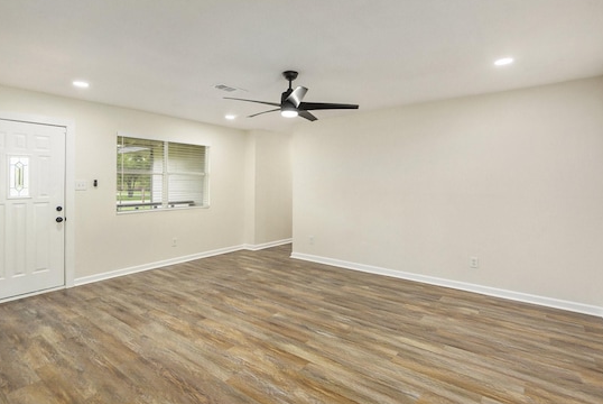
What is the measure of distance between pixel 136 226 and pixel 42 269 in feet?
4.21

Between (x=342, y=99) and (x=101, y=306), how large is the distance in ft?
12.5

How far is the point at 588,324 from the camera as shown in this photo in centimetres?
336

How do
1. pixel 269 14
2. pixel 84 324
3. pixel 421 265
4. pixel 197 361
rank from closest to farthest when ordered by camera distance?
pixel 269 14
pixel 197 361
pixel 84 324
pixel 421 265

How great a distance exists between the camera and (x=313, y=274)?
4.99 metres

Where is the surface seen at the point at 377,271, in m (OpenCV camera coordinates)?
(1.16, 1.05, 5.11)

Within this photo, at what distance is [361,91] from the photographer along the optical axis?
3933 mm

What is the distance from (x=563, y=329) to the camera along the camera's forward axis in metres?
3.24

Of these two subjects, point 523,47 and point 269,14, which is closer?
point 269,14

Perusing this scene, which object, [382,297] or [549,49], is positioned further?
[382,297]

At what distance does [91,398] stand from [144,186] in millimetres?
3580

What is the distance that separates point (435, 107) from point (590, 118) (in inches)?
62.9

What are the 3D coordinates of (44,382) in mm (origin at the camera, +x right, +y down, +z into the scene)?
(-1764, 1228, 2200)

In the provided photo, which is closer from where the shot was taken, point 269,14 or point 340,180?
point 269,14

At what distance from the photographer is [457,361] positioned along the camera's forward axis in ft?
8.54

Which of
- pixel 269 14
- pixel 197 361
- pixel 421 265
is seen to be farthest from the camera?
pixel 421 265

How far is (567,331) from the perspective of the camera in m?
3.19

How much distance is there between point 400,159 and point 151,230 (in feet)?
13.3

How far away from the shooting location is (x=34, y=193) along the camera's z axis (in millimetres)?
3824

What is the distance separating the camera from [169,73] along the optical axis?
3.23 m

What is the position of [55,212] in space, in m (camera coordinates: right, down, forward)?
(-3.16, 0.13, 4.03)

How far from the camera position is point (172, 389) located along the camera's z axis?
7.10 feet

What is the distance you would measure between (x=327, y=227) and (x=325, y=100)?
2216mm
